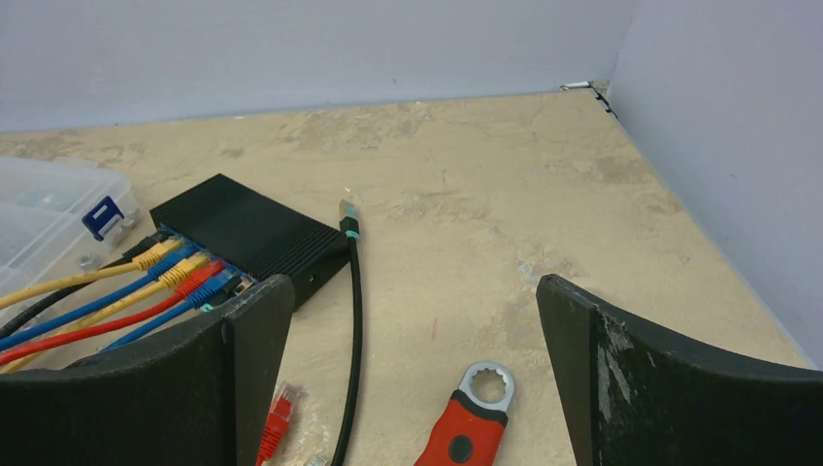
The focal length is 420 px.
Query: Quick sanity check: is the red plug @ <276, 429> closer than 220 millimetres to the end effector tips? Return a boolean.
Result: true
